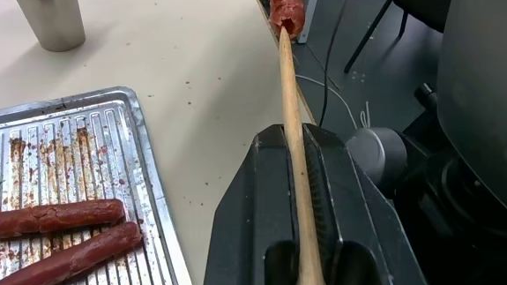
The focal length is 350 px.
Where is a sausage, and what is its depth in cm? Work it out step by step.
Location: (121, 238)
Edges: (53, 254), (65, 279)
Size in pixels = sqrt((65 - 53)^2 + (279 - 254)^2) = 28 px
Physical size: about 1.7 cm
Depth = focal length * physical size / size in pixels = 350 * 1.7 / 28 = 21.2 cm
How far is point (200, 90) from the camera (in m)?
0.373
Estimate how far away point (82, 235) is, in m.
0.246
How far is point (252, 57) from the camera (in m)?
0.419
